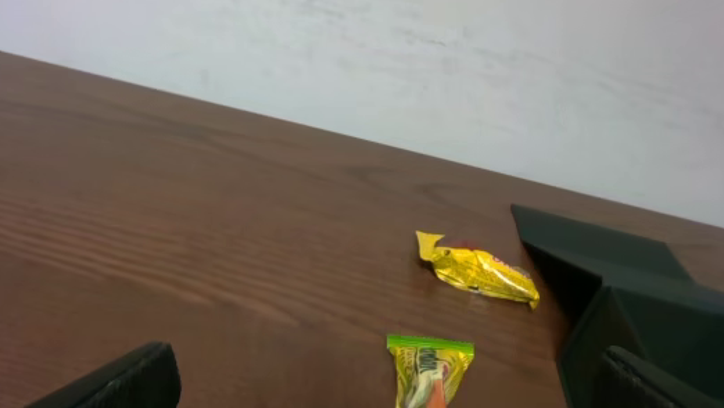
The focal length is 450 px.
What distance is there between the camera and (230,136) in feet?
1.805

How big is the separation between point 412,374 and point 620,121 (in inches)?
19.43

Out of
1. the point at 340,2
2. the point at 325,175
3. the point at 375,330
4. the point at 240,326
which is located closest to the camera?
the point at 240,326

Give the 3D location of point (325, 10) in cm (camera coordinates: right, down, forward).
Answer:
(-4.5, -24.3, 57.1)

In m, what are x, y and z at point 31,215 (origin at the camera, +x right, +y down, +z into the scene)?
(-0.260, 0.009, 0.364)

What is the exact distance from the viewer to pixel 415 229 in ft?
1.499

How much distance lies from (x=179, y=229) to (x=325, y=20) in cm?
33.6

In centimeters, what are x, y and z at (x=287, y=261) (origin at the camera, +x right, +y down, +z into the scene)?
(-6.1, 4.8, 37.8)

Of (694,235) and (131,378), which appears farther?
(694,235)

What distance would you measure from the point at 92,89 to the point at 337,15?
325 millimetres

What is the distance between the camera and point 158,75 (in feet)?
2.085

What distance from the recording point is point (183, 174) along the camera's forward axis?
459 mm

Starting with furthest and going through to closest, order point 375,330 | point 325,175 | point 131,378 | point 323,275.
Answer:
point 325,175
point 323,275
point 375,330
point 131,378

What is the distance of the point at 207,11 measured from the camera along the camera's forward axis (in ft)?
1.934

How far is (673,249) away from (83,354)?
2.013 feet

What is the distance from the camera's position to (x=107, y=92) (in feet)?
1.922

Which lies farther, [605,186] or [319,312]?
[605,186]

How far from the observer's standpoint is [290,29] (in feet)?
1.925

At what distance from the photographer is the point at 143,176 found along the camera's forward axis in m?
0.440

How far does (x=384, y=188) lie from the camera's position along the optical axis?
51.9 centimetres

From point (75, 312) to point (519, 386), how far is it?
302mm

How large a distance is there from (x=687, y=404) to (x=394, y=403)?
239 mm

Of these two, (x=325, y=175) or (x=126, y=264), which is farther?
(x=325, y=175)
